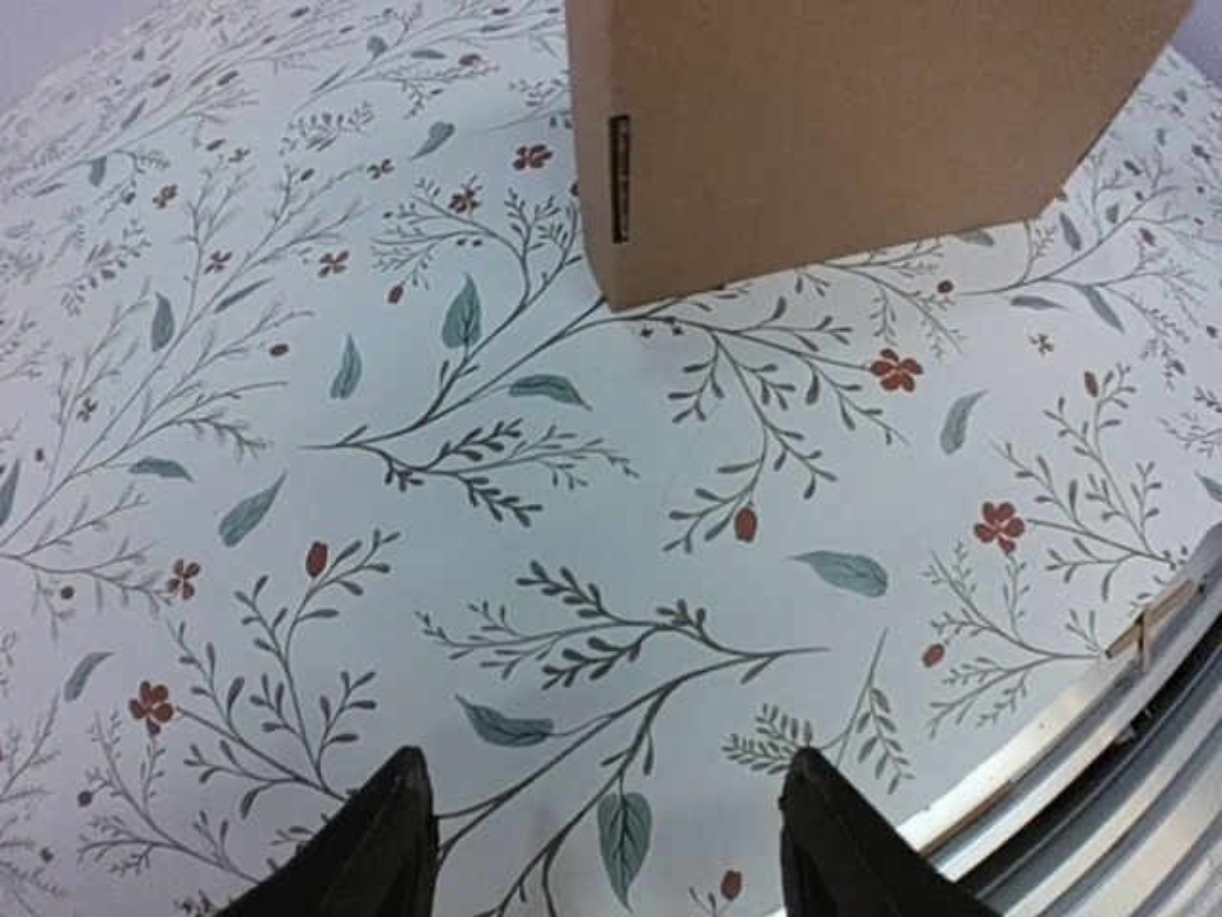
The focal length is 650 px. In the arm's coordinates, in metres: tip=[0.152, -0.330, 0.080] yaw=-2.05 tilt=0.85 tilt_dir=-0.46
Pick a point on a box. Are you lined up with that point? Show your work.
Box: at (757, 134)
Going straight down, the gripper lands at: (613, 760)
Gap right in the image ~ 0.040 m
Gap up in the image ~ 0.153 m
Image right, in the arm's axes = (cos(yaw), sin(yaw)) = (cos(-2.05), sin(-2.05)) = (-0.461, -0.887)
Image up, in the arm's axes = (-sin(yaw), cos(yaw)) = (0.887, -0.461)
Move = gap right * image right + gap up * image up = 0.040 * (-0.461, -0.887) + 0.153 * (0.887, -0.461) = (0.117, -0.106) m
New position = tip + move = (0.152, -0.330) + (0.117, -0.106) = (0.269, -0.436) m
Length of the move = sqrt(0.117**2 + (-0.106)**2) = 0.158 m
Lined up (within 0.02 m)? 0.158 >= 0.02, so no
